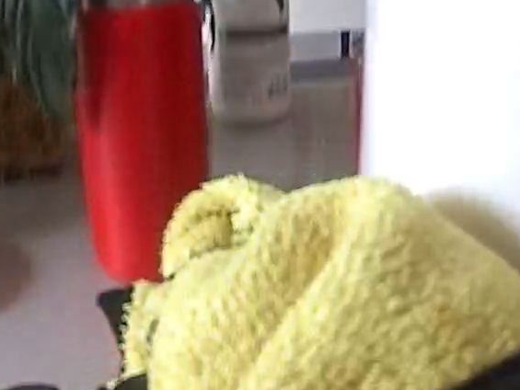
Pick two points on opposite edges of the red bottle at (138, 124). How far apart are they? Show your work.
Physical size ≈ 6.5 cm
Endpoints: (77, 127), (206, 121)
Apparent size = sqrt((206 - 77)^2 + (127 - 121)^2) = 129 px
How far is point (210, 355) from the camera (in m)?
0.087
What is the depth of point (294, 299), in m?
0.088
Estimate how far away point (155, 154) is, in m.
0.334
